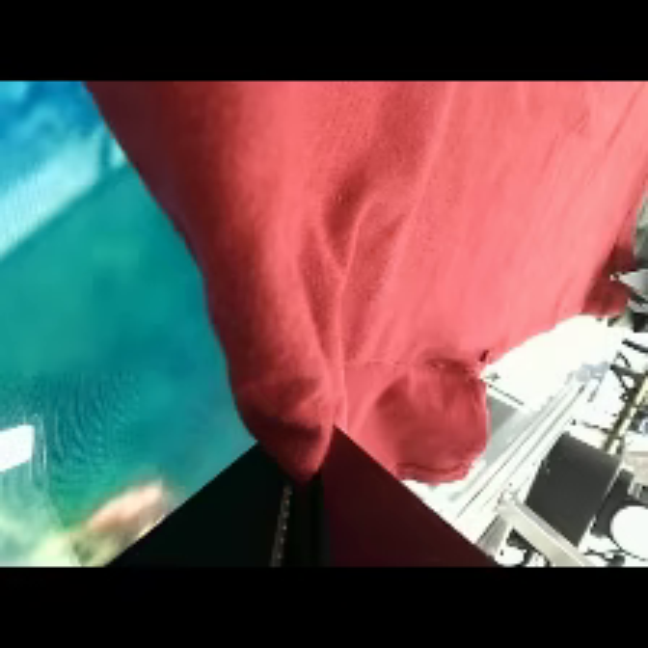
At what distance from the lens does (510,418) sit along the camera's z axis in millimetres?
675

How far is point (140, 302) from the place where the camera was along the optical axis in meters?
0.204

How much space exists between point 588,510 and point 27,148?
0.726 m

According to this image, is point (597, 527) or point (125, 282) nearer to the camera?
point (125, 282)

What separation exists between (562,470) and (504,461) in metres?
0.121

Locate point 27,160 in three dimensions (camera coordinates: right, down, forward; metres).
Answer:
(-0.061, -0.039, 0.155)

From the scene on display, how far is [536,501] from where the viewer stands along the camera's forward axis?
2.538 ft

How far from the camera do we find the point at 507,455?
680 millimetres

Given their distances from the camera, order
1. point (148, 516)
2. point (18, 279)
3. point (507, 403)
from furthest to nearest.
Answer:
1. point (507, 403)
2. point (148, 516)
3. point (18, 279)

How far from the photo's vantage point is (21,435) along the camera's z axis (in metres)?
0.191

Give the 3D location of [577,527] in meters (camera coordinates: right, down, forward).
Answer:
(0.295, 0.208, 0.746)

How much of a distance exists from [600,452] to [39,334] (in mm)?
716

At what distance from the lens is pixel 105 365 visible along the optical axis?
0.205 m

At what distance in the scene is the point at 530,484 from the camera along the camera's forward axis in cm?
77.0

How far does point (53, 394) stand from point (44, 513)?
0.142 ft

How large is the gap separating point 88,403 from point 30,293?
4.6cm

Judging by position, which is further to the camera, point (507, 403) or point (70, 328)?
point (507, 403)

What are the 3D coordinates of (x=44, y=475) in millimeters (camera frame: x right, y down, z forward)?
(-76, 42, 205)

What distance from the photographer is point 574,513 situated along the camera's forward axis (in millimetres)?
747

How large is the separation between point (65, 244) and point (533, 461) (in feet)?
2.119

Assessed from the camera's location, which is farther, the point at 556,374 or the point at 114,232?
the point at 556,374

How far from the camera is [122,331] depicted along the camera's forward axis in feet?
0.669

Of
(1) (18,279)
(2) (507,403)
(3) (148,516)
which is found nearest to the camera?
(1) (18,279)
